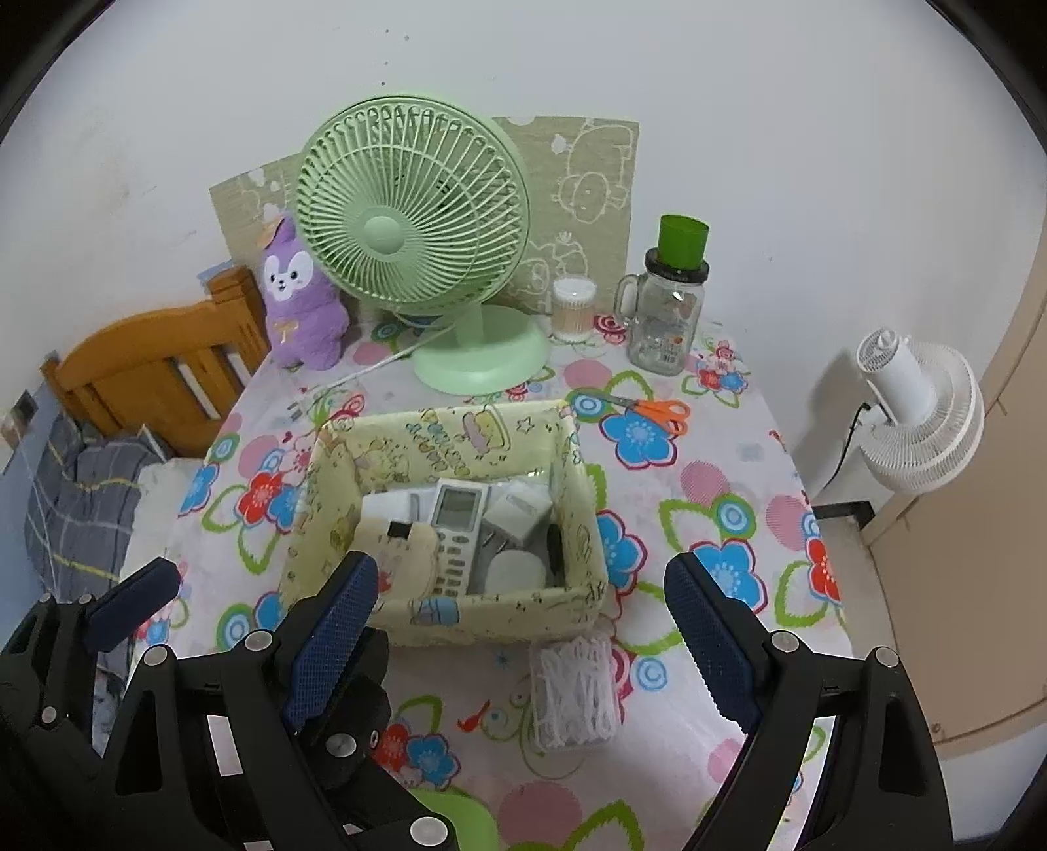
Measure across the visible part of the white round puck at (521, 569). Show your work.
True size ≈ 4.4 cm
Edges: (486, 574), (546, 567)
Size in the image = √((546 − 486)² + (574 − 567)²) = 60 px
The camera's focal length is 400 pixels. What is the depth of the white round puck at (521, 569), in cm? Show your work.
Distance from the camera = focal length × true size / size in the image = 400 × 4.4 / 60 = 29.3 cm
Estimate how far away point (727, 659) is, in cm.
7.0
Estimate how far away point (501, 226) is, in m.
0.273
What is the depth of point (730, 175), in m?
0.383
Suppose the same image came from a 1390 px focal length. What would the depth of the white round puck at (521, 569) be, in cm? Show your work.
Distance from the camera = focal length × true size / size in the image = 1390 × 4.4 / 60 = 101.9 cm
